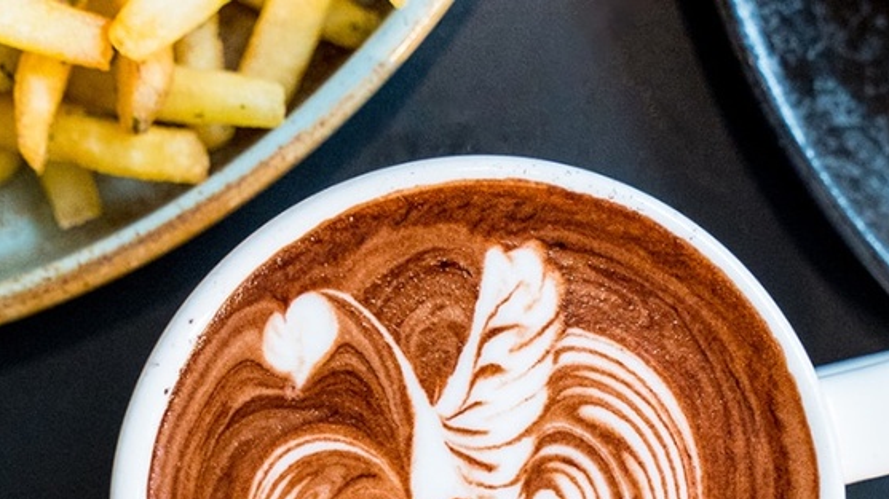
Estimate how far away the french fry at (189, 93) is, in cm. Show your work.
Opposite edges: (68, 85), (286, 105)
Real size ≈ 3.2 cm
Size in the image = sqrt((286 - 68)^2 + (105 - 85)^2) = 219 px
Focal length ≈ 3040 px
Depth = focal length * real size / size in the image = 3040 * 3.2 / 219 = 44.4 cm
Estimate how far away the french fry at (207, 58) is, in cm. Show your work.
Opposite edges: (199, 26), (212, 150)
Real size ≈ 1.9 cm
Size in the image = sqrt((212 - 199)^2 + (150 - 26)^2) = 125 px
Depth = focal length * real size / size in the image = 3040 * 1.9 / 125 = 46.2 cm
